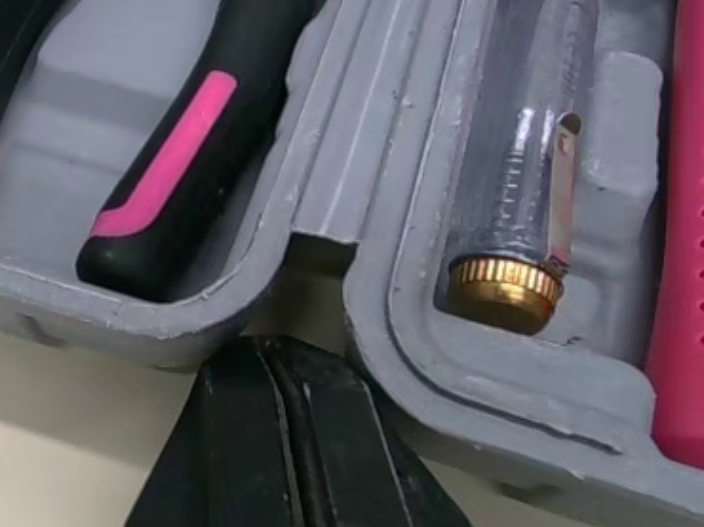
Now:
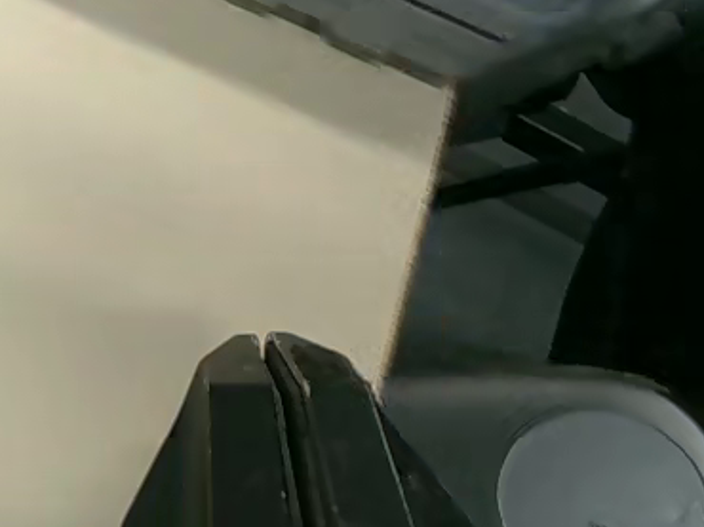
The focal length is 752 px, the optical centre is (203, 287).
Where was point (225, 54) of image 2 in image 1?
out of view
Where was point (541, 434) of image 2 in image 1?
out of view
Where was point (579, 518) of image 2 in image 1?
out of view
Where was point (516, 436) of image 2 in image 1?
out of view
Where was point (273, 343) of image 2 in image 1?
on the gripper
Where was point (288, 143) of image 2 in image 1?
out of view
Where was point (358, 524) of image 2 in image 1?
on the gripper
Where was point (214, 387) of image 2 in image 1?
on the gripper
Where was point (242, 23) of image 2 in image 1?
out of view
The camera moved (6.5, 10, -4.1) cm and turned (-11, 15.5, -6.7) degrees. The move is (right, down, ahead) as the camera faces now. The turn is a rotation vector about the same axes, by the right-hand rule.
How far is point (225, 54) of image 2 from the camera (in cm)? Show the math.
In image 1: out of view, so can't triangulate
Estimated depth ≈ 15.0 cm
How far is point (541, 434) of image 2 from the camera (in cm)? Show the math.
In image 1: out of view, so can't triangulate
Estimated depth ≈ 23.7 cm
